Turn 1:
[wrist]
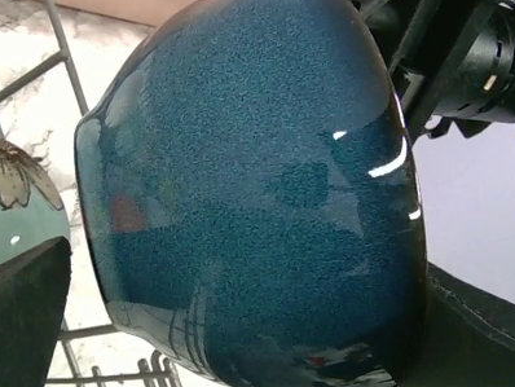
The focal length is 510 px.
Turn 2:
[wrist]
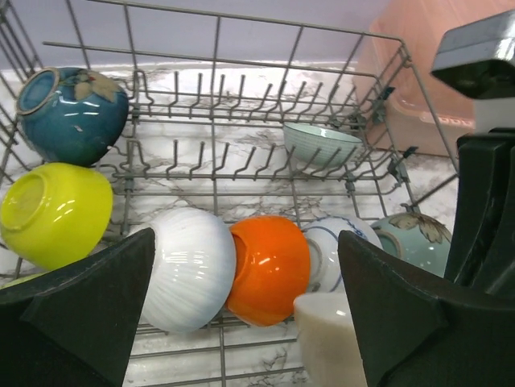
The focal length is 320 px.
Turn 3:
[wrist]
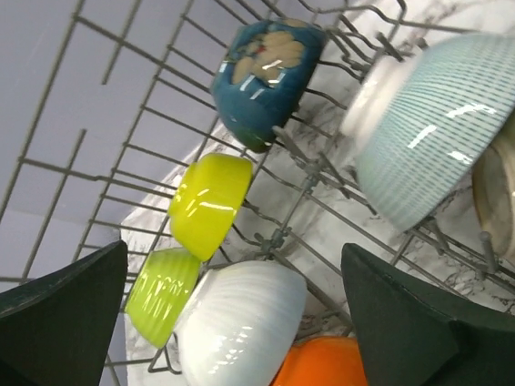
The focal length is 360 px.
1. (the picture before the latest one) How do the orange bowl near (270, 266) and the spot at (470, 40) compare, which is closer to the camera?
spot at (470, 40)
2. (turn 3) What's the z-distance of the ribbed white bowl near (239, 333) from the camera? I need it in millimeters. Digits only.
222
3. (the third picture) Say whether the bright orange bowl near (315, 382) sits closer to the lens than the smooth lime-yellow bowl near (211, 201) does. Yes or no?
yes
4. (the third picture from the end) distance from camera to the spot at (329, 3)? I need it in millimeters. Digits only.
108
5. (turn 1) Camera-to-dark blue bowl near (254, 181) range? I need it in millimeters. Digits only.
98
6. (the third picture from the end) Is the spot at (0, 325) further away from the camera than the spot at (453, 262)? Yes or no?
no
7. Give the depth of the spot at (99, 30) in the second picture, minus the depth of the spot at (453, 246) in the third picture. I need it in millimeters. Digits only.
209
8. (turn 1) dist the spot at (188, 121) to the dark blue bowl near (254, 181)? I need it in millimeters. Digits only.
19
